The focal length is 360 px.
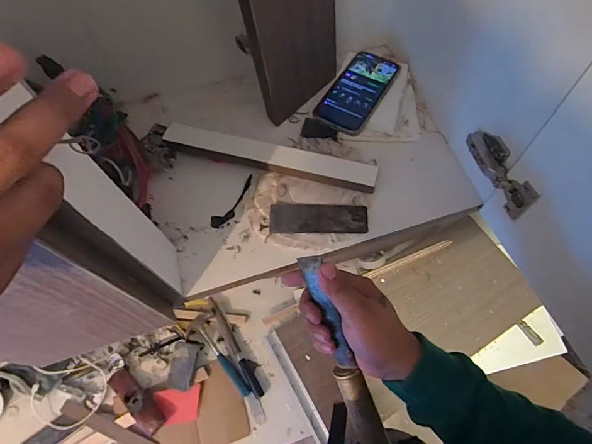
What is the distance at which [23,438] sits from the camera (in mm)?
1006

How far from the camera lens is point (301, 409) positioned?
94.0 centimetres

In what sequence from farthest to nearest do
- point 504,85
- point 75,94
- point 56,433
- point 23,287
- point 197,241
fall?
point 56,433
point 197,241
point 504,85
point 23,287
point 75,94

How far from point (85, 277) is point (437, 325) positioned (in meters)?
0.92

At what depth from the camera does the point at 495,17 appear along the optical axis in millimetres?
408

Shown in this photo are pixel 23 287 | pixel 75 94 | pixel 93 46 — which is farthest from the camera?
pixel 93 46

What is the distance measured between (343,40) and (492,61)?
0.894 feet

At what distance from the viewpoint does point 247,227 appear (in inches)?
20.03

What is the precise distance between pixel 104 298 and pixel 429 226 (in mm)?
888

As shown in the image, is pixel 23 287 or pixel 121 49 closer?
pixel 23 287

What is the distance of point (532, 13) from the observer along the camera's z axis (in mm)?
353

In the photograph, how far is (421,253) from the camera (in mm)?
1051

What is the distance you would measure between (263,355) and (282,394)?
0.376ft

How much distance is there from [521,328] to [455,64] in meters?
0.80

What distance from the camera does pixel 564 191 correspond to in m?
0.34

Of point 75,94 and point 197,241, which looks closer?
point 75,94

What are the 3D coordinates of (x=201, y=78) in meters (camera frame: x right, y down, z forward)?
(-0.154, -0.236, 0.621)

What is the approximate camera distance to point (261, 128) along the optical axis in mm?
610

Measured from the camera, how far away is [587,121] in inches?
11.19

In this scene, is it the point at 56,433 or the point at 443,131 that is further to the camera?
the point at 56,433

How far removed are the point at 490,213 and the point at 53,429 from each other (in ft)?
3.61

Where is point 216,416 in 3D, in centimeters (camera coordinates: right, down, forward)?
(-20.1, 50.0, 96.4)

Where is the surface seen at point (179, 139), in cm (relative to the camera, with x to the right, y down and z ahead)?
(-17.0, -12.1, 56.1)
